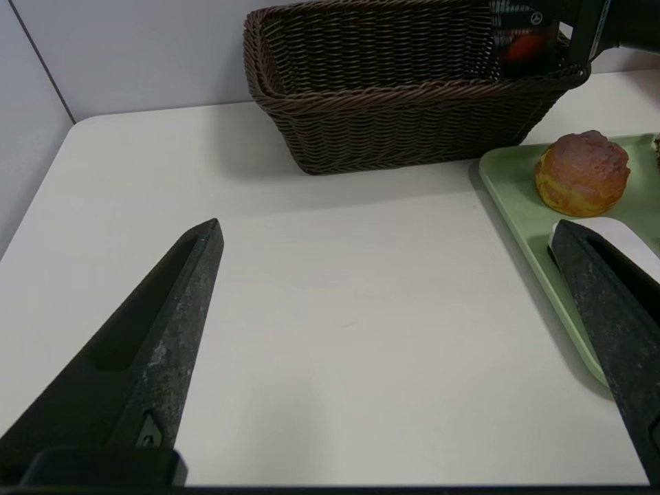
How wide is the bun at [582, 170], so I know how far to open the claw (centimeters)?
~7.1cm
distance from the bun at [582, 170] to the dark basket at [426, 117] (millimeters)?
~134mm
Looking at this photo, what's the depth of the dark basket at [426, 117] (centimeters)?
~38.2cm
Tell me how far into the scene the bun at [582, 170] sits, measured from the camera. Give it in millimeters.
~356mm
